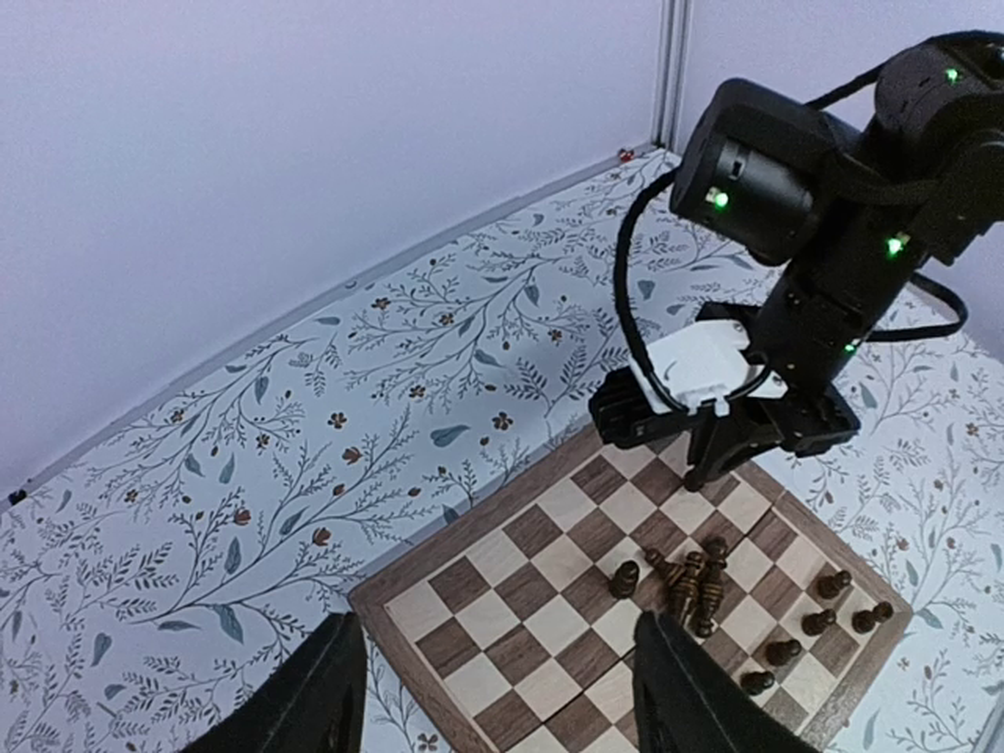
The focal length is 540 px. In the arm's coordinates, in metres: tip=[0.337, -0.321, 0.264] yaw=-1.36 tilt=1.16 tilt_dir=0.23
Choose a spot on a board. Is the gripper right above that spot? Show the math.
Board: at (496, 620)
Spot straight below the gripper: (514, 717)
Error right in the image: about -0.010 m
Error up in the image: about 0.063 m
Image right, in the arm's axes = (cos(yaw), sin(yaw)) = (cos(-1.36), sin(-1.36)) = (0.209, -0.978)
Image up, in the arm's axes = (-sin(yaw), cos(yaw)) = (0.978, 0.209)
Move = error right * image right + error up * image up = -0.010 * (0.209, -0.978) + 0.063 * (0.978, 0.209) = (0.060, 0.023) m
Target = tip + move = (0.337, -0.321) + (0.060, 0.023) = (0.397, -0.298) m
Distance to move = sqrt(0.060^2 + 0.023^2) = 0.064 m
Lined up (within 0.02 m)? 0.064 >= 0.02, so no
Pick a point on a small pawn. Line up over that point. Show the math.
Small pawn: at (813, 623)
Spot straight below the gripper: (514, 717)
Error right in the image: about 0.194 m
Error up in the image: about 0.036 m
Image right, in the arm's axes = (cos(yaw), sin(yaw)) = (cos(-1.36), sin(-1.36)) = (0.209, -0.978)
Image up, in the arm's axes = (-sin(yaw), cos(yaw)) = (0.978, 0.209)
Move = error right * image right + error up * image up = 0.194 * (0.209, -0.978) + 0.036 * (0.978, 0.209) = (0.076, -0.182) m
Target = tip + move = (0.337, -0.321) + (0.076, -0.182) = (0.413, -0.503) m
Distance to move = sqrt(0.076^2 + (-0.182)^2) = 0.197 m
Lined up already (within 0.02 m)? 0.197 >= 0.02, so no
